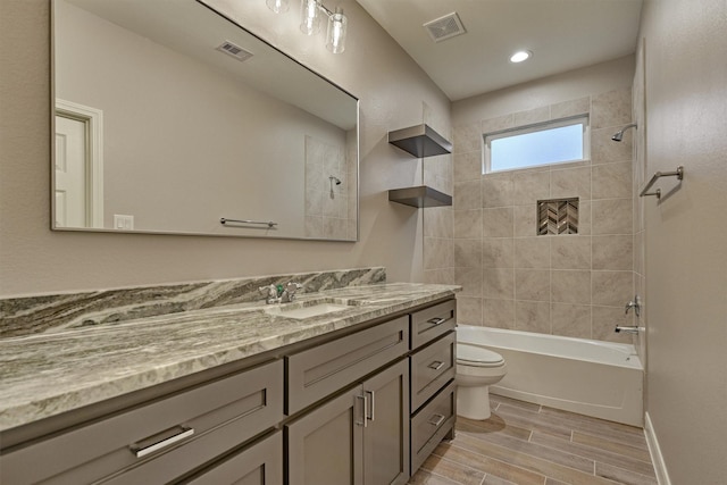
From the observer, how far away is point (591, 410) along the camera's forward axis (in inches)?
92.8

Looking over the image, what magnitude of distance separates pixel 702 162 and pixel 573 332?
2.34 m

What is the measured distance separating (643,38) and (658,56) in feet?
2.31

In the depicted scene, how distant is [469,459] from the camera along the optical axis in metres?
1.87

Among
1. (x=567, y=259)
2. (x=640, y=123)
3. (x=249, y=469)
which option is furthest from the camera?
(x=567, y=259)

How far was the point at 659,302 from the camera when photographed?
1678 millimetres

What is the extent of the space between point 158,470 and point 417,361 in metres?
1.16

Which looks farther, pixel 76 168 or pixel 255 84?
pixel 255 84

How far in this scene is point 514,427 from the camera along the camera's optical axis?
7.25ft

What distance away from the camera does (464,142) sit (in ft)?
11.6

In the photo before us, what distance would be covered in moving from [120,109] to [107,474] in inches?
40.7

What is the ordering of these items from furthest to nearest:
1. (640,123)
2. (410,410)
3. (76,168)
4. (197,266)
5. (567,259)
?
(567,259), (640,123), (410,410), (197,266), (76,168)

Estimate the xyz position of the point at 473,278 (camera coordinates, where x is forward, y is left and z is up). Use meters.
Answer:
(3.47, -1.12, -0.37)

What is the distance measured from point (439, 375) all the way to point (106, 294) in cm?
154

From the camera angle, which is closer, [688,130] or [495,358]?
[688,130]

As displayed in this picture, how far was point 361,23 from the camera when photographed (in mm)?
2240

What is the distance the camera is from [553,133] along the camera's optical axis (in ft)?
10.3

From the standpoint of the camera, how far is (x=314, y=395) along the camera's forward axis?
1011 millimetres

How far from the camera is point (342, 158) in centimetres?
204

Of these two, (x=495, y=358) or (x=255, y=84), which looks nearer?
(x=255, y=84)

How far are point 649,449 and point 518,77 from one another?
2941 mm

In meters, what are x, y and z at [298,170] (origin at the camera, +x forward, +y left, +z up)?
(1.76, 0.34, 0.37)

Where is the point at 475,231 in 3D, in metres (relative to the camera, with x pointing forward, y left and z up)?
(3.45, -1.13, 0.12)
